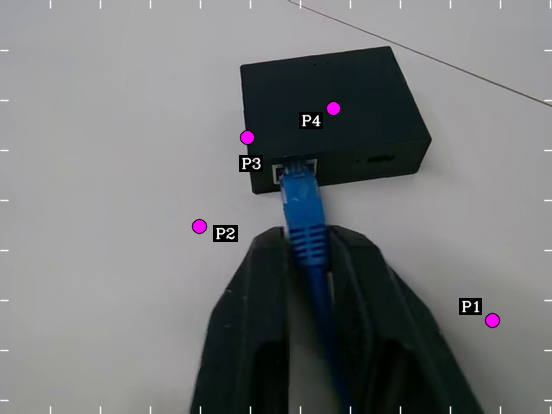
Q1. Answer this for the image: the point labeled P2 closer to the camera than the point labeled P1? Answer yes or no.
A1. No.

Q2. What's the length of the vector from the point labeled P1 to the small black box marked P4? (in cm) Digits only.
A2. 7.5

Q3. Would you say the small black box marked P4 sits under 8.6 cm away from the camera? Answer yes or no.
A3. No.

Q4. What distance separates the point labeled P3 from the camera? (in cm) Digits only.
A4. 10.6

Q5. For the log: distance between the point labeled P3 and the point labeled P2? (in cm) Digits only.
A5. 3.2

